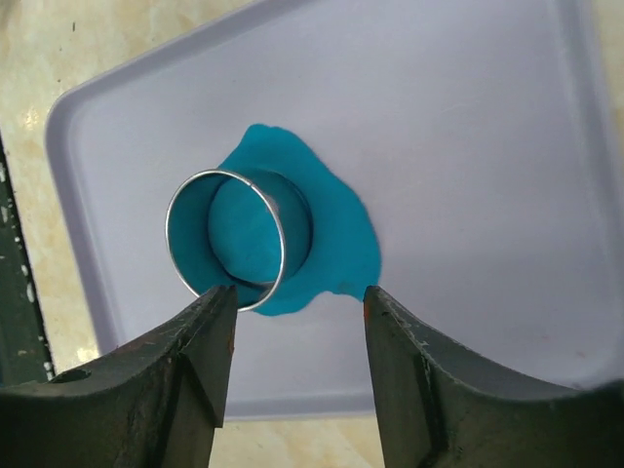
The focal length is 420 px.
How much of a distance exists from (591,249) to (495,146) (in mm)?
61

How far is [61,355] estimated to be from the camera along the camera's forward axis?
317 millimetres

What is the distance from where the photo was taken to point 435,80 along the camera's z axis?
7.84 inches

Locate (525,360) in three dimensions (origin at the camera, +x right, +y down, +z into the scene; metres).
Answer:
(0.102, 0.060, 0.200)

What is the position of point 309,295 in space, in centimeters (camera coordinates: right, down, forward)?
(-0.1, 3.4, 23.4)

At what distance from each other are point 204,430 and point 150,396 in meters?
0.042

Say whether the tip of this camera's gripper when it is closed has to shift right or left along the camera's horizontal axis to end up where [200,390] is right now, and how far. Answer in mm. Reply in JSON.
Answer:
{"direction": "left", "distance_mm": 22}

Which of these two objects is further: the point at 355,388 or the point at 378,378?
the point at 355,388

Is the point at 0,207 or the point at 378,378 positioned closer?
the point at 378,378

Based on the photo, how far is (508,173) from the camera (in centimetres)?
19.3

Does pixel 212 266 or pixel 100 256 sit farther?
pixel 100 256

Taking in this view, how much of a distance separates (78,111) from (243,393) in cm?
21.4

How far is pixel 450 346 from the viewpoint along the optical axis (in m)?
0.093

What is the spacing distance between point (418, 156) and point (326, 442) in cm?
17.1

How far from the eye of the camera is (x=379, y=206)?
0.216 metres

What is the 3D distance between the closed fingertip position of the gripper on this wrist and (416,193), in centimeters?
9.2

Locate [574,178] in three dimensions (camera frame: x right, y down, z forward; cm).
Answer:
(11.5, -2.4, 18.5)

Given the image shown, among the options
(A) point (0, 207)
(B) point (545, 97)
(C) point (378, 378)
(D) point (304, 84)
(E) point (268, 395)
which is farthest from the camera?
(A) point (0, 207)

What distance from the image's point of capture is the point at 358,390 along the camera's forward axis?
0.232m

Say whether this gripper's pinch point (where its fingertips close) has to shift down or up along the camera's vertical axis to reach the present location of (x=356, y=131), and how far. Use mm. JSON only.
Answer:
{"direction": "up", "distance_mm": 74}

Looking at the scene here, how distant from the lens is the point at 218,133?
9.57 inches

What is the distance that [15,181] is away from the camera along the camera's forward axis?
0.312 m

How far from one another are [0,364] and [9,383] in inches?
0.69

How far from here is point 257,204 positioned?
9.30 inches

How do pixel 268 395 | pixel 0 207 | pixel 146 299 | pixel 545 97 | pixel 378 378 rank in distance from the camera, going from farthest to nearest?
pixel 0 207 > pixel 146 299 > pixel 268 395 > pixel 545 97 > pixel 378 378

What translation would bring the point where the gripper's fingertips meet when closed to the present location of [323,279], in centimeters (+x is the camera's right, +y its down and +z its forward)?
(1.1, 0.3, 8.1)

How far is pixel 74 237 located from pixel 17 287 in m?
0.086
